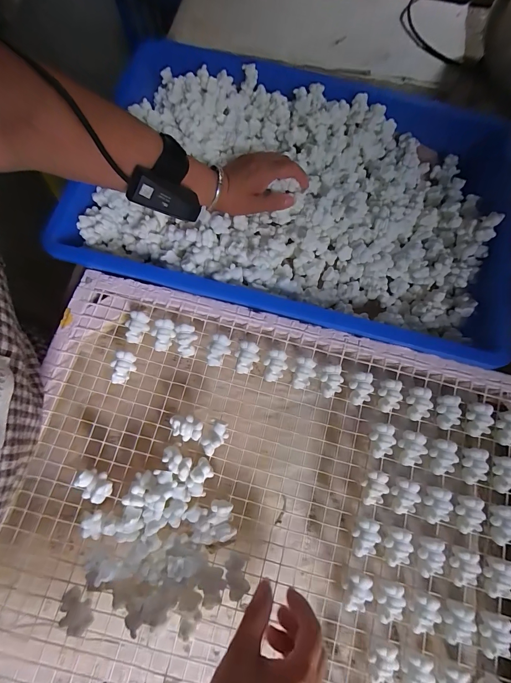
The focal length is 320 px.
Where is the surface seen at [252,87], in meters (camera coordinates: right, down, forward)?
(-0.005, -0.373, 0.454)

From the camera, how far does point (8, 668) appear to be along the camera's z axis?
0.296 metres

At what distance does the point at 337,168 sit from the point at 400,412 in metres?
0.334

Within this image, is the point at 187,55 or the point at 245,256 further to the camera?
the point at 187,55

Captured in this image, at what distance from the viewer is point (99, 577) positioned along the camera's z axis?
0.288 metres

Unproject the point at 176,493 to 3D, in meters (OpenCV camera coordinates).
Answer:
(-0.079, 0.149, 0.323)

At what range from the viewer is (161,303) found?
37.6 cm

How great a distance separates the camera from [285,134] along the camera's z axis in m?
0.443

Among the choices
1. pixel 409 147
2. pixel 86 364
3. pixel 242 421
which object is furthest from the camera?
pixel 409 147

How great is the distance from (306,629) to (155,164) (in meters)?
0.436

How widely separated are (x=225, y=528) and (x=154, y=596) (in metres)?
0.081

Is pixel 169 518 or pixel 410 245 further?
pixel 410 245

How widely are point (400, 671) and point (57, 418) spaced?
406 millimetres

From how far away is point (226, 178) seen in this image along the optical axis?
0.389 metres

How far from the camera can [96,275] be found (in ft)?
1.258

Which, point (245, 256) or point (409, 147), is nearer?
point (245, 256)

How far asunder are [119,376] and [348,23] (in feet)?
2.349

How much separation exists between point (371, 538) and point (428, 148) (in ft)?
1.713

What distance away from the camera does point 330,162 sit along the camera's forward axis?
17.23 inches

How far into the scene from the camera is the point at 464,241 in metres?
0.416

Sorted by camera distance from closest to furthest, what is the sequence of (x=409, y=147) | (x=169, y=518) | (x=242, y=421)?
(x=169, y=518)
(x=242, y=421)
(x=409, y=147)

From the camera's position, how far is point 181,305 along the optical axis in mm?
376

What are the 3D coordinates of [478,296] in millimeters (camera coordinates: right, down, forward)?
(278, -57, 402)
